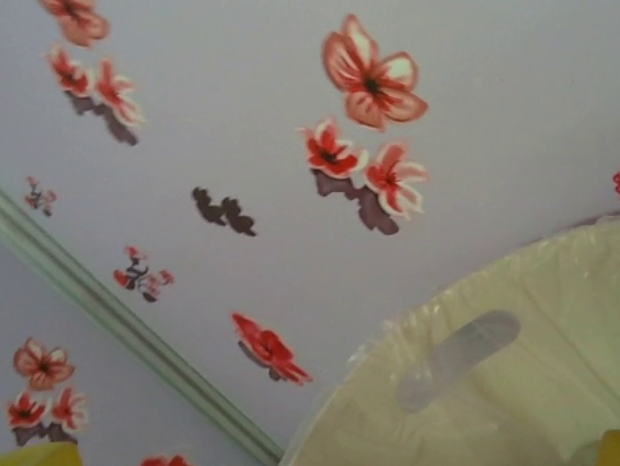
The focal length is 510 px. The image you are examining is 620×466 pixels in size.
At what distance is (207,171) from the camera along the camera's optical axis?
0.435 metres

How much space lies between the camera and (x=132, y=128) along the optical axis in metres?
0.445

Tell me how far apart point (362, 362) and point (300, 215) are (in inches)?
5.89

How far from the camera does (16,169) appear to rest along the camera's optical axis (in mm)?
589

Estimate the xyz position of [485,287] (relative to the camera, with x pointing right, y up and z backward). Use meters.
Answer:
(0.102, -0.032, -0.293)

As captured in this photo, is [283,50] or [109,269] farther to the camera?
[109,269]

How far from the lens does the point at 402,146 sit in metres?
0.325

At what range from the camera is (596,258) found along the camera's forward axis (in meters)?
0.256

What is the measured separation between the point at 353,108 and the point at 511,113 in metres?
0.096

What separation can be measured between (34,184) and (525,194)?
528mm

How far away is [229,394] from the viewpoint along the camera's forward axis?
719 mm

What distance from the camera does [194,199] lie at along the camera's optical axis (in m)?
0.468

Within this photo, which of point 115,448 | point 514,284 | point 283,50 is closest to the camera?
point 514,284

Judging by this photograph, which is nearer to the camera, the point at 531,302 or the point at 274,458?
the point at 531,302

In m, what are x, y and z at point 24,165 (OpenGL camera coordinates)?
(-0.312, 0.074, -0.574)

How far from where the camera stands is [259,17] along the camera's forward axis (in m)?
0.319

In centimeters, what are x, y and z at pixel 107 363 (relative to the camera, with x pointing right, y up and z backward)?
(-27.0, -17.5, -68.2)

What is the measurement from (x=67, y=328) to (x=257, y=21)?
20.19 inches

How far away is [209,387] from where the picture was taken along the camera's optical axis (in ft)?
2.389

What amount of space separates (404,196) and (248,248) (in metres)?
0.180

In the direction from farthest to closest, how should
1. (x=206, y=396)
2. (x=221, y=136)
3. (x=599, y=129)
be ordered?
1. (x=206, y=396)
2. (x=221, y=136)
3. (x=599, y=129)

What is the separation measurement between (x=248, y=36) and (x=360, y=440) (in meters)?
0.256
